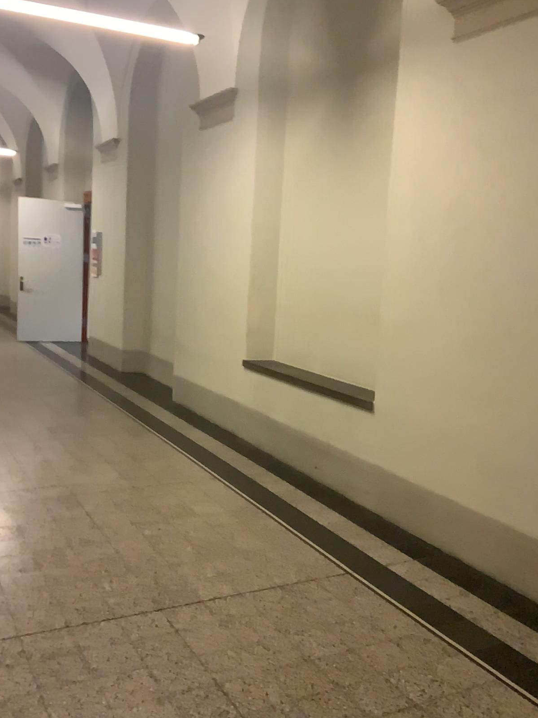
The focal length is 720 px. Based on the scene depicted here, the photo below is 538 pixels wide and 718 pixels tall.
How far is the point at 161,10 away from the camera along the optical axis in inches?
187

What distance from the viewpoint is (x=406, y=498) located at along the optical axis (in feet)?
14.6

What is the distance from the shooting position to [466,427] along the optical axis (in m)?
3.93

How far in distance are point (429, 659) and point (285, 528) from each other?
143 cm

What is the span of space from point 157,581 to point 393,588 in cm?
113

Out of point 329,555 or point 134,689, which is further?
point 329,555

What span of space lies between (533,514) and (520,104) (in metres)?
2.00

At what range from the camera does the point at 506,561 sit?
370 cm

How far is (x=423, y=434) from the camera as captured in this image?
14.0 feet

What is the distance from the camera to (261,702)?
258cm

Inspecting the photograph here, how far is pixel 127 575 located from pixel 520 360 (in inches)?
85.8

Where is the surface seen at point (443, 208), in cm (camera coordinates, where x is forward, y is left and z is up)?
(403, -98, 84)

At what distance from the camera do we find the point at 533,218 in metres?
3.46

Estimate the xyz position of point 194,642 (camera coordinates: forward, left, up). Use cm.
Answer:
(294, 30, -114)

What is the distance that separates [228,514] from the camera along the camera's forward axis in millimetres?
4391

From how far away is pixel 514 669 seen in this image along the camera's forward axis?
2895 millimetres

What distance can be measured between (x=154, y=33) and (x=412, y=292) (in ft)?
7.68

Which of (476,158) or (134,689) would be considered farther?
(476,158)

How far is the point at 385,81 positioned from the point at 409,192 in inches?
26.9

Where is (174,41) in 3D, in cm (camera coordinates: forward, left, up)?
(459, 62, 208)
